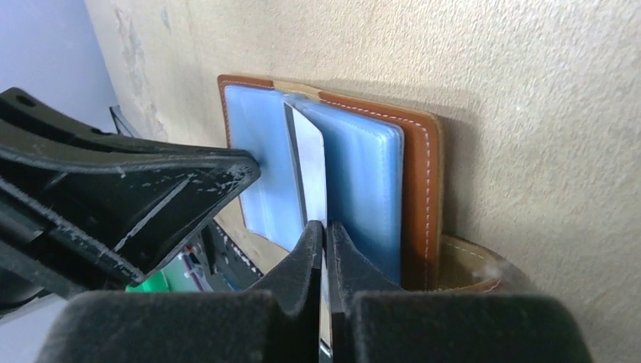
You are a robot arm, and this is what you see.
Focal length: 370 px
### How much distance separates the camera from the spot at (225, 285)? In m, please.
That's 0.38 m.

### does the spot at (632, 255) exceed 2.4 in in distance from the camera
Yes

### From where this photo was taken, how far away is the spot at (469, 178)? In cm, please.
Approximately 11 cm.

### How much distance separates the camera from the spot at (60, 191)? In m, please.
About 0.17 m from the camera.

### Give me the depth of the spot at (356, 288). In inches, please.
The camera is 3 in from the spot at (356, 288).

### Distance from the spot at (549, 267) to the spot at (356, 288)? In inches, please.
Best guess: 2 in.

